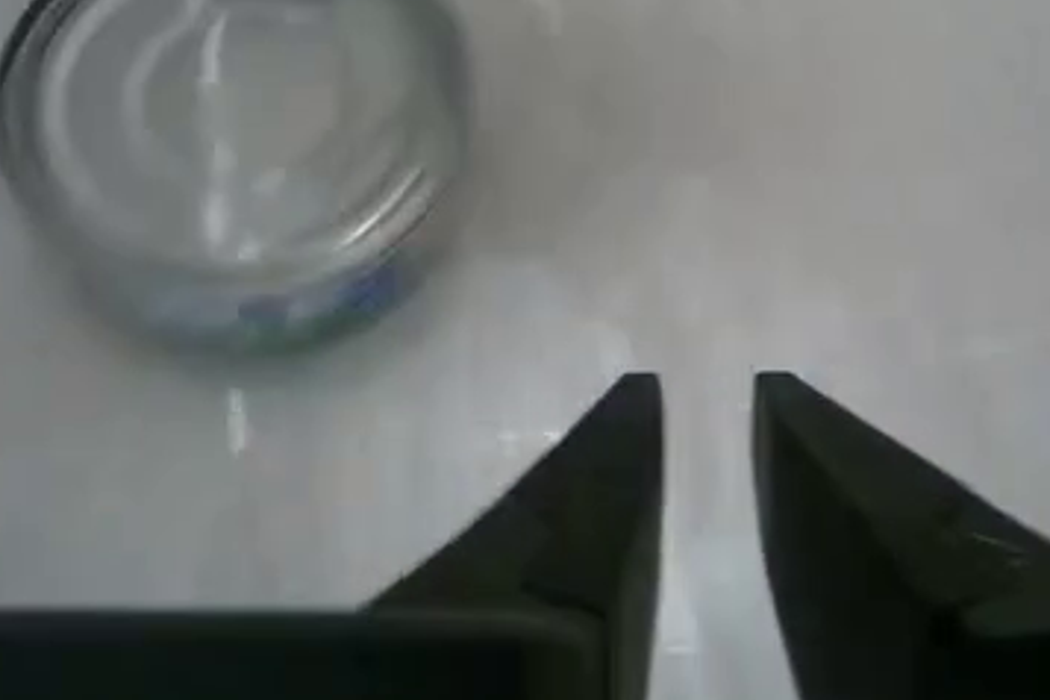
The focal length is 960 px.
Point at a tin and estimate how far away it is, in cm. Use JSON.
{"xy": [233, 119], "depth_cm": 17.7}
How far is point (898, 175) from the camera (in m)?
0.23
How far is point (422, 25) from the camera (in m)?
0.19
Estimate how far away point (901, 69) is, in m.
0.24
